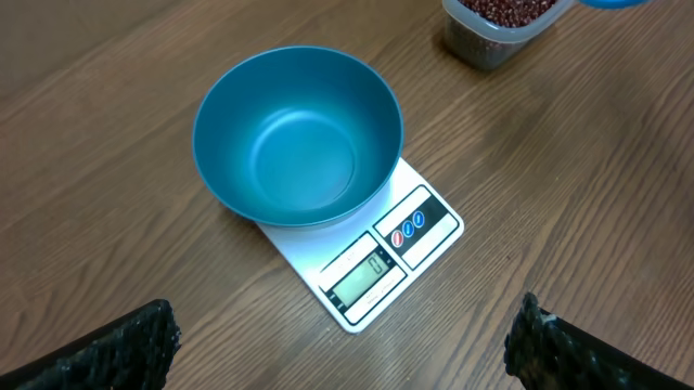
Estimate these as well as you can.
Left of the end effector or right of it, where's the teal bowl at pixel (299,130)? Use a full sentence.
=> The teal bowl at pixel (299,130) is positioned to the gripper's left.
Checking alignment with the white scale at pixel (360,258): does the arm go left or right? Use a full sentence.
=> In this image, the white scale at pixel (360,258) sits on the gripper's right.
Is the gripper going to be short of the teal bowl at pixel (299,130) even after moving 10 centimeters in the direction it points? (yes/no)
=> Yes
Please estimate how far the white scale at pixel (360,258) lies ahead of the gripper tips along its pointing axis. Use a full sentence.
=> The approach depth from the fingertips to the white scale at pixel (360,258) is about 19.3 centimeters.
